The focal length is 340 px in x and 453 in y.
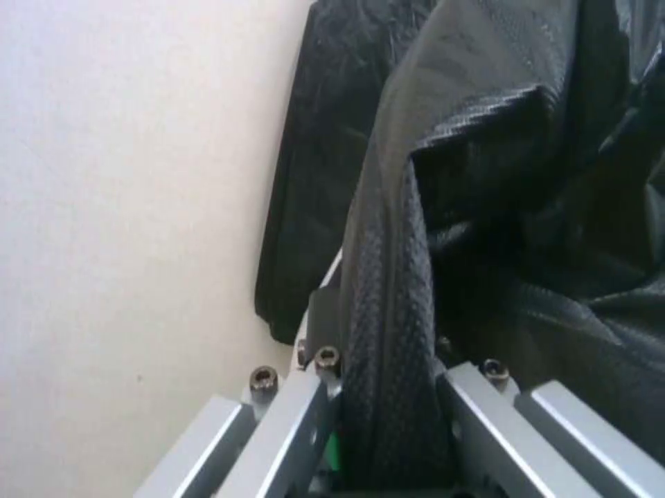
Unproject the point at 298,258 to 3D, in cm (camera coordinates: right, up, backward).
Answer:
(-3.2, -0.3, -33.2)

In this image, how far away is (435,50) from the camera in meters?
0.120

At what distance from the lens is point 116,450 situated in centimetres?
36.7

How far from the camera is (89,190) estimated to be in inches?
11.69

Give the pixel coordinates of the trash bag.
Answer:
[526,208]

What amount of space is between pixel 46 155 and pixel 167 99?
0.352ft

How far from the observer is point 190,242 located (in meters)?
0.329

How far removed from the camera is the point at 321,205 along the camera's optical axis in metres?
0.323

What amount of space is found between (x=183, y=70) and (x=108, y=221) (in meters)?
0.125

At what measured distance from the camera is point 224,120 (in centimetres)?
30.3

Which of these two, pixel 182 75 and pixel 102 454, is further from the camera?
pixel 102 454

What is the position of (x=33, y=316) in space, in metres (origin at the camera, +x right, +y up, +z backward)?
(-0.281, -0.044, -0.316)

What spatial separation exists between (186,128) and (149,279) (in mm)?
117

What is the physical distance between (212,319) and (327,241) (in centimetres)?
13.7

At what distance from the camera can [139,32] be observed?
0.893 feet

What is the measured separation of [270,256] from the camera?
333 mm

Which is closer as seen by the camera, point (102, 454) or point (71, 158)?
point (71, 158)
